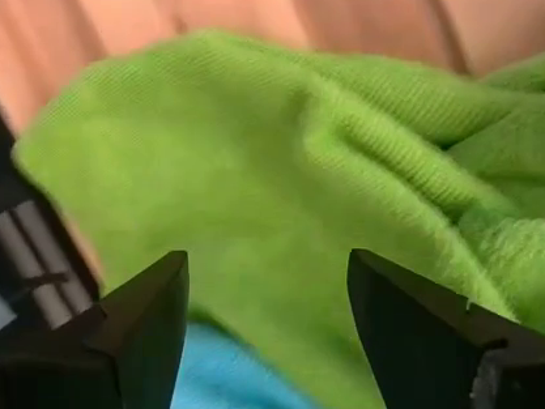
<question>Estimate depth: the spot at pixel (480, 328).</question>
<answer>6.9 centimetres</answer>
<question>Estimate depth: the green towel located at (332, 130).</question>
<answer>14.3 centimetres</answer>
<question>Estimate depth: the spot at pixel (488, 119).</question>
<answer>13.4 centimetres</answer>
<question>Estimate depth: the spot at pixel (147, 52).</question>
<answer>16.9 centimetres</answer>
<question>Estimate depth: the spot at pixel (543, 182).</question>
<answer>13.1 centimetres</answer>
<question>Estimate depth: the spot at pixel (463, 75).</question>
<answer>14.1 centimetres</answer>
